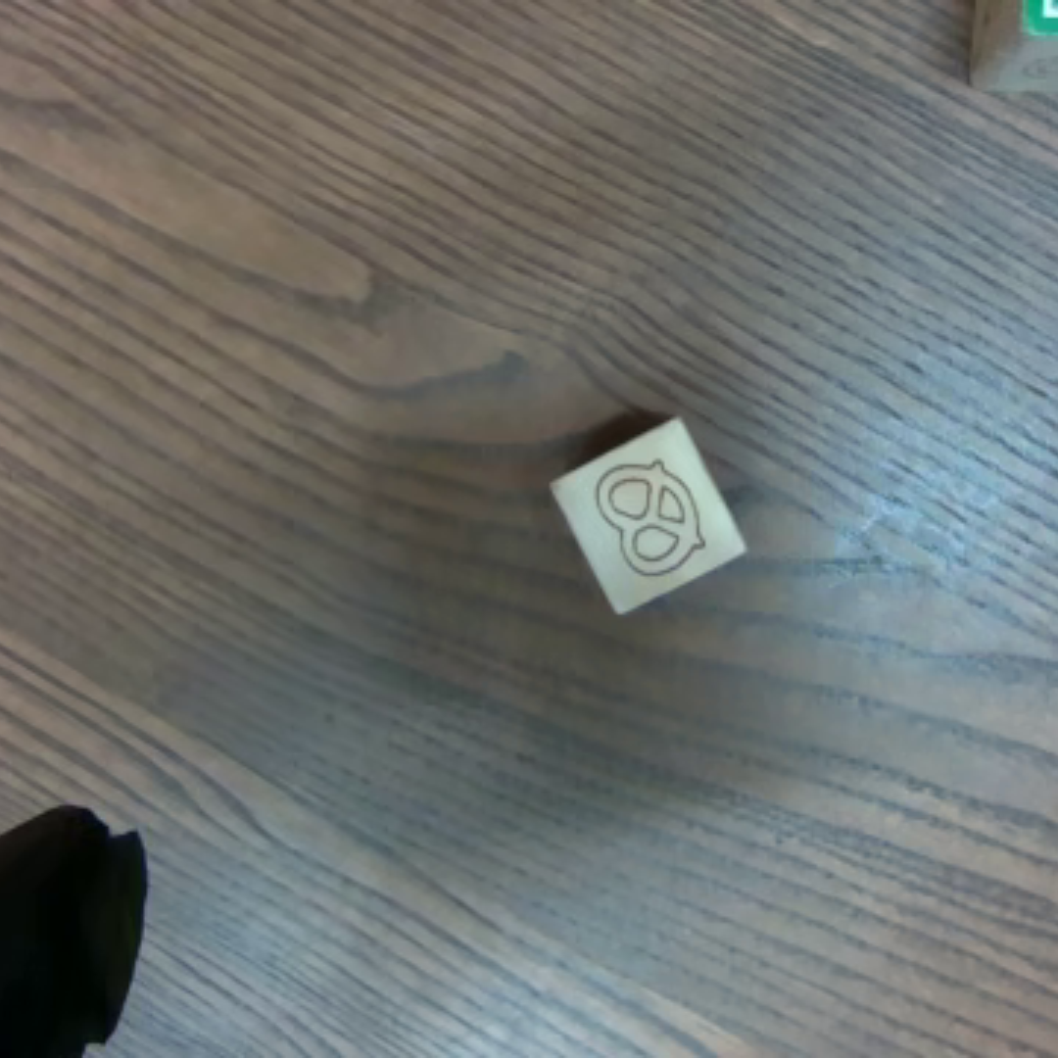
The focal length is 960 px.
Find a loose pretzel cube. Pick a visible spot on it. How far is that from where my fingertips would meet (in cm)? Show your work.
Where the fingertips would meet: at (569, 869), depth ~ 9.5 cm
Loose pretzel cube: at (650, 518), depth ~ 19.0 cm
Forward = object depth - fingertip depth = 19.0 - 9.5 = 9.5 cm
Right of the fingertips ~ 1.5 cm
Down from the fingertips ~ -3.6 cm
Distance = sqrt(forward**2 + right**2 + down**2) = sqrt(9.5**2 + 1.5**2 + (-3.6)**2) = 10.3 cm
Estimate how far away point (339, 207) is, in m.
0.220
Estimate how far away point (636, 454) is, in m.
0.189
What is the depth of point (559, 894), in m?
0.233
